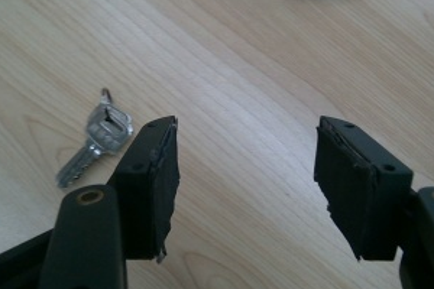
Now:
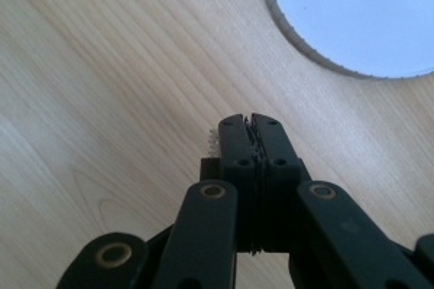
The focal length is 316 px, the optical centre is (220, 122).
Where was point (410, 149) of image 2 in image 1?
[377, 52]
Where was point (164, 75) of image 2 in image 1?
[120, 16]
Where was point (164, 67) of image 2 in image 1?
[120, 8]
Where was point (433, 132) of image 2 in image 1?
[394, 33]
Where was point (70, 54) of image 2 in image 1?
[26, 9]
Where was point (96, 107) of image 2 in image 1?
[52, 53]
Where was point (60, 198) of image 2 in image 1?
[11, 154]
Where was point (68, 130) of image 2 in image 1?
[23, 80]
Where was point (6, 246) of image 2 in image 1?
out of view
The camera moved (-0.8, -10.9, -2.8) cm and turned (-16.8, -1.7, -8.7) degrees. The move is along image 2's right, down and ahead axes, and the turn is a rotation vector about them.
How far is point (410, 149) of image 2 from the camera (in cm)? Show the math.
Same point in image 1: (377, 52)
Lens distortion: small
Without the rotation = (377, 52) rotated by (16.8, 1.7, 8.7) degrees = (424, -27)
Parallax in y = -27 - 149 = -176 px
Pixels from centre = -27 - 122 = -149 px
Depth = (focal length * move down - pixels from centre * move ahead) / parallax = (316 * (-10.9) - (-149) * (-2.8)) / (-176) = (-3444.4 - 417.2) / (-176) = -3861.6 / (-176) = 21.9 cm
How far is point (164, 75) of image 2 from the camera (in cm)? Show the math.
Same point in image 1: (120, 16)
Lens distortion: small
Without the rotation = (120, 16) rotated by (16.8, 1.7, 8.7) degrees = (142, -117)
Parallax in y = -117 - 75 = -192 px
Pixels from centre = -117 - 122 = -239 px
Depth = (focal length * move down - pixels from centre * move ahead) / parallax = (316 * (-10.9) - (-239) * (-2.8)) / (-192) = (-3444.4 - 669.2) / (-192) = -4113.6 / (-192) = 21.4 cm
